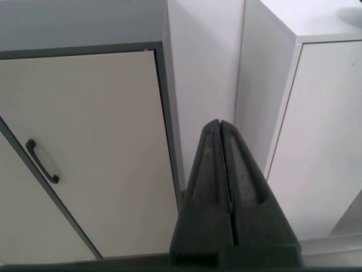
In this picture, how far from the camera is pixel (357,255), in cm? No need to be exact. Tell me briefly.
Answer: Pixel (357,255) lies at roughly 76 cm from the camera.
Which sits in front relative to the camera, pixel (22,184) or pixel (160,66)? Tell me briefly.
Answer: Of pixel (22,184) and pixel (160,66), the one in front from the camera's view is pixel (160,66).
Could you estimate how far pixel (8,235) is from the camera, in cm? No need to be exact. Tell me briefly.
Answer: In this image, the depth of pixel (8,235) is roughly 58 cm.
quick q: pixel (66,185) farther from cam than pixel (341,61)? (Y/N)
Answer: Y
